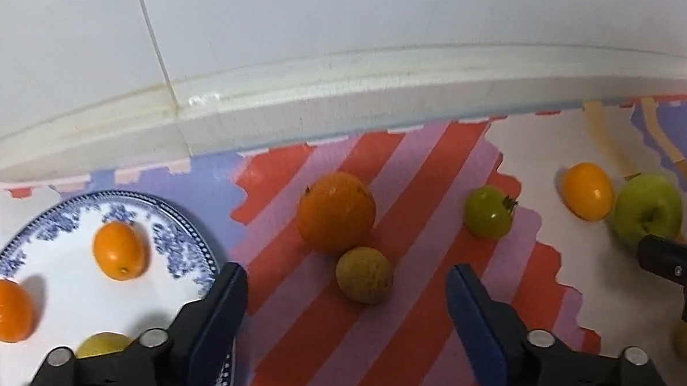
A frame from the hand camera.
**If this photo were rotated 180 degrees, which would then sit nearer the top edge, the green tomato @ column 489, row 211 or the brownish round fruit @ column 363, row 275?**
the brownish round fruit

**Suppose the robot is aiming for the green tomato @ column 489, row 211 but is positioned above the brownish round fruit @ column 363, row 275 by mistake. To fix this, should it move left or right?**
right

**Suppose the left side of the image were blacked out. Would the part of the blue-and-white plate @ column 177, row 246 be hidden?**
yes

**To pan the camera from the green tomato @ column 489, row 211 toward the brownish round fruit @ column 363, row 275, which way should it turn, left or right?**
left

